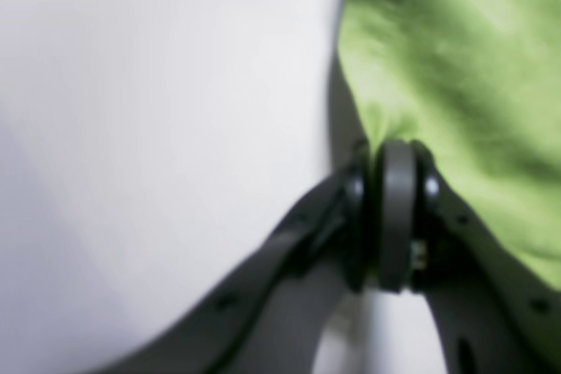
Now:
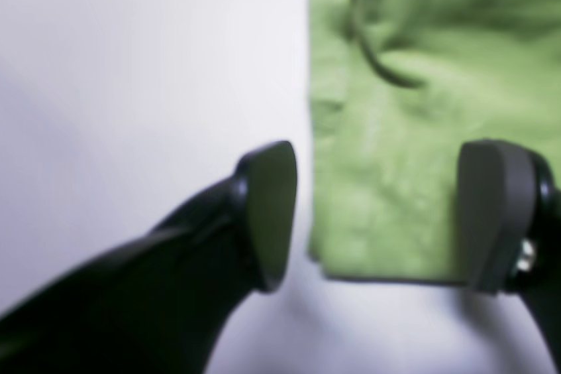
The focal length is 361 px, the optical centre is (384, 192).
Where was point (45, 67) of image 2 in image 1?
out of view
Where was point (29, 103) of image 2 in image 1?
out of view
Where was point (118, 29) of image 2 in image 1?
out of view
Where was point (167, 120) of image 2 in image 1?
out of view
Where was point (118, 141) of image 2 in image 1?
out of view
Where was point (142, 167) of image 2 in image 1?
out of view
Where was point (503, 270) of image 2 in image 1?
on the gripper
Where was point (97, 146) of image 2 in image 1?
out of view
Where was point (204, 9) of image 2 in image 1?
out of view
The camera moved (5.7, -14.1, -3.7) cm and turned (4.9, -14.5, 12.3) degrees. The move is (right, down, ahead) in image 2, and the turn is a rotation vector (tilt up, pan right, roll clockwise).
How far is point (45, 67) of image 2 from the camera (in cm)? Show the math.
Same point in image 1: out of view, so can't triangulate
Depth ~ 19.5 cm
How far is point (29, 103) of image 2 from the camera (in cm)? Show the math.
Same point in image 1: out of view, so can't triangulate
Depth ~ 19.7 cm
